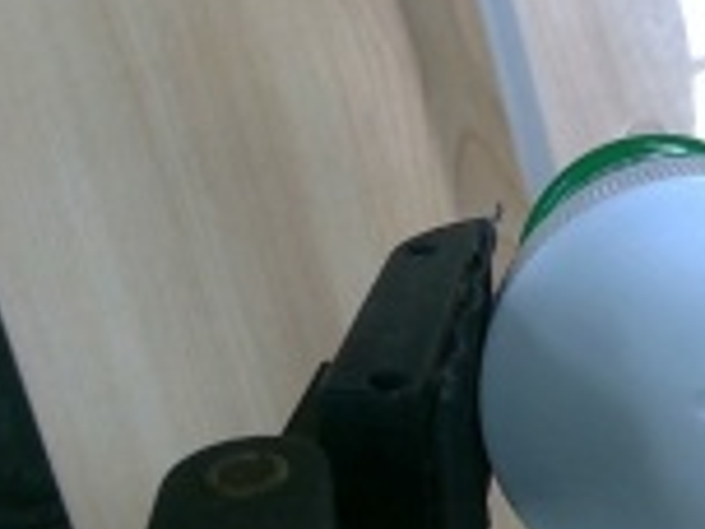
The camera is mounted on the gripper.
Is the surface at [540, 146] nearer to the point the photo was taken from than the white-capped bottle located at [688, 392]? (Y/N)
N
Under 700 mm from the camera, the surface at [424, 67]? (Y/N)
Y
Which is the more faraway one, the surface at [44, 257] or the surface at [651, 303]?
The surface at [44, 257]
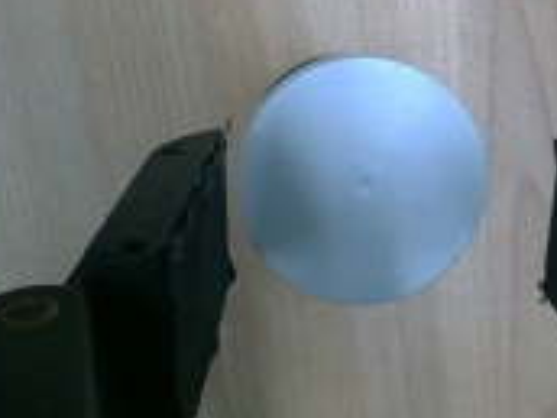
Is the grey round cap located at [367, 179] nearer to the point the photo was taken from than the surface at [17, 221]? (Y/N)
Y
Under 80 mm from the camera, the surface at [403, 89]? (Y/N)
N
